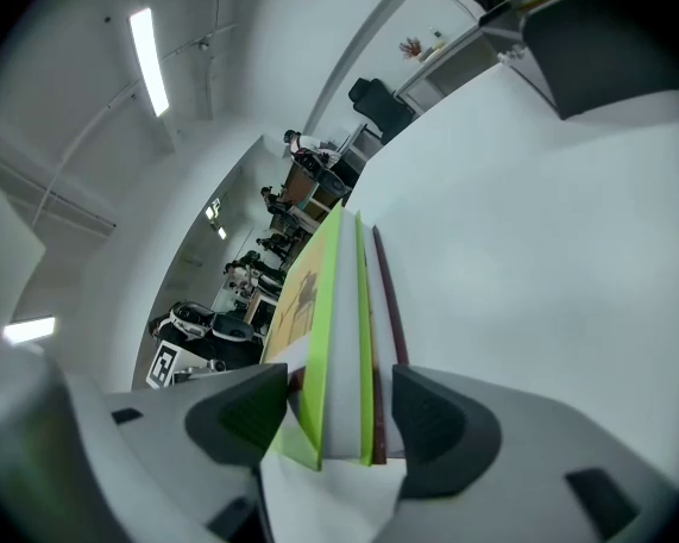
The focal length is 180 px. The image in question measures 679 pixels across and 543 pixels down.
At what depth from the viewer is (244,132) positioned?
8.148 feet

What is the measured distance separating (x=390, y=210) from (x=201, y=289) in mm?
5813

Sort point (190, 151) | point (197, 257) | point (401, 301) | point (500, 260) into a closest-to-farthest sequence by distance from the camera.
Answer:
point (500, 260), point (401, 301), point (190, 151), point (197, 257)

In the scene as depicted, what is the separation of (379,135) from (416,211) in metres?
2.90

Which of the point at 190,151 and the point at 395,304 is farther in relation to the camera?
the point at 190,151

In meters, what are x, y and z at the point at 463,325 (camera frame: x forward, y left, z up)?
(0.091, -0.073, -0.032)

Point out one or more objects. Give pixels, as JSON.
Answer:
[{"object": "green book", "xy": [331, 320]}]

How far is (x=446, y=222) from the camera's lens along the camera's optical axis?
0.460ft

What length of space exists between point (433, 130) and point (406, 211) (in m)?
0.18

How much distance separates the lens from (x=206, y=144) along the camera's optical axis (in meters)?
2.21

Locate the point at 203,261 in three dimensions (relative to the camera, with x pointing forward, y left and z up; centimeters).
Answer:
(443.8, 389.1, 31.3)

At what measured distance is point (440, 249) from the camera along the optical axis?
0.13 meters

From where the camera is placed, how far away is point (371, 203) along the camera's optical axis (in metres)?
0.31

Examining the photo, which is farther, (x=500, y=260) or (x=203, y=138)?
(x=203, y=138)

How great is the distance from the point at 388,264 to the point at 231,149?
3524 mm

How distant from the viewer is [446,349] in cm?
9.3

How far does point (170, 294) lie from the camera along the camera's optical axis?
3932 mm

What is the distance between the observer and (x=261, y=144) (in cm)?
287.9
